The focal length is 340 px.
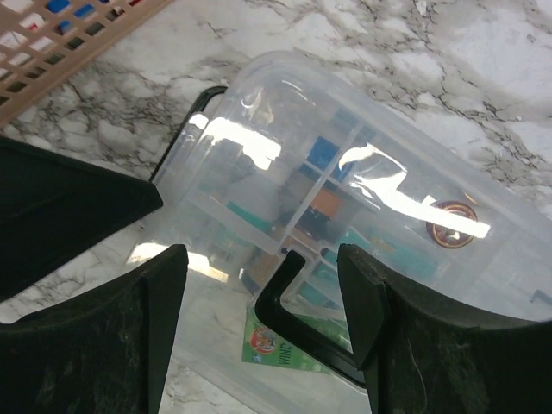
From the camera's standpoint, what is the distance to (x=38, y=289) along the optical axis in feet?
1.071

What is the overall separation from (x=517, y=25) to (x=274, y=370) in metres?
0.316

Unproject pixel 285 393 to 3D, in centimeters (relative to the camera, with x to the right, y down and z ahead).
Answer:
(0.4, 10.2, 18.6)

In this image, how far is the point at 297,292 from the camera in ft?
0.563

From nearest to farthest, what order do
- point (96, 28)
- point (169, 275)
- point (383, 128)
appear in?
1. point (169, 275)
2. point (383, 128)
3. point (96, 28)

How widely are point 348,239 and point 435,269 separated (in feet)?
0.153

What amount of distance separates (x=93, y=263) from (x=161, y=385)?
0.808 ft

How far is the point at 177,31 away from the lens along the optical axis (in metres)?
0.288

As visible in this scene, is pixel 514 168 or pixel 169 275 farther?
pixel 514 168

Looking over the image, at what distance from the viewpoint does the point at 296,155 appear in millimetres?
165

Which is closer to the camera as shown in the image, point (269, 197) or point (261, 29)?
point (269, 197)

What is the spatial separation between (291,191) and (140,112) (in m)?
0.198

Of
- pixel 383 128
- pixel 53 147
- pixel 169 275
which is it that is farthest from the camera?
pixel 53 147

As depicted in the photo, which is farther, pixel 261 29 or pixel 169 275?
pixel 261 29

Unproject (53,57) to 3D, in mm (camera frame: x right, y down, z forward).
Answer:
(-181, -122, 270)

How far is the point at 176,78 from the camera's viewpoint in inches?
11.52

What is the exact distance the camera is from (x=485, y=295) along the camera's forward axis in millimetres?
170

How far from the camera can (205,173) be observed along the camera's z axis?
16.8 cm

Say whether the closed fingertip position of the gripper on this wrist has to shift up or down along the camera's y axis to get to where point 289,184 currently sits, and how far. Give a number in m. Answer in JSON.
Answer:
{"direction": "up", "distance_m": 0.030}

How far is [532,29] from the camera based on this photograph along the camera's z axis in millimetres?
268

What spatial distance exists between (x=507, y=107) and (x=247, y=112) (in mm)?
237

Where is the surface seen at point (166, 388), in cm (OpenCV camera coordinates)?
(-10.9, 17.7, 33.0)

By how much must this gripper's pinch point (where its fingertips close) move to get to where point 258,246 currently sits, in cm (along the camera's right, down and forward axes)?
(-0.3, 0.1, 2.2)

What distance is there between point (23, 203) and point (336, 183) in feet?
0.425

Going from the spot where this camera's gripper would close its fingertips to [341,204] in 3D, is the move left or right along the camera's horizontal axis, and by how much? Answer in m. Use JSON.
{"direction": "right", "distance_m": 0.038}

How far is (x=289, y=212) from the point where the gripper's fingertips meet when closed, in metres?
0.028

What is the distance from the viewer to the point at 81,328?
0.067 m
